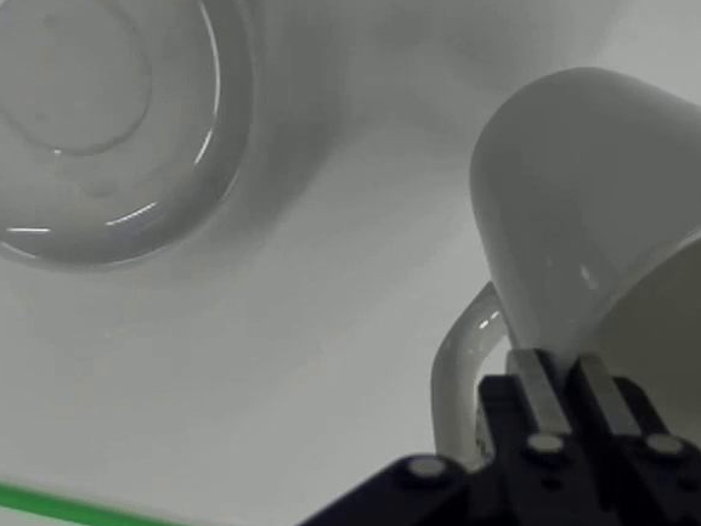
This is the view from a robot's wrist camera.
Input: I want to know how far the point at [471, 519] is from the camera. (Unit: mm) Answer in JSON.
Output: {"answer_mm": 114}
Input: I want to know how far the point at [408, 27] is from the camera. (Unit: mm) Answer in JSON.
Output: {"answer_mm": 295}
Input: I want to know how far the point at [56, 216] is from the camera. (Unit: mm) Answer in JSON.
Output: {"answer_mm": 329}
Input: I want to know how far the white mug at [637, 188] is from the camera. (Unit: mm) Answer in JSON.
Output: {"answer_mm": 164}
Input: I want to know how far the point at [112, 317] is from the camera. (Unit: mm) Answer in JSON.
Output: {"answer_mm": 342}
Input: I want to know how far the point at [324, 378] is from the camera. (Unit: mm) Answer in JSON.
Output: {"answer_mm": 343}
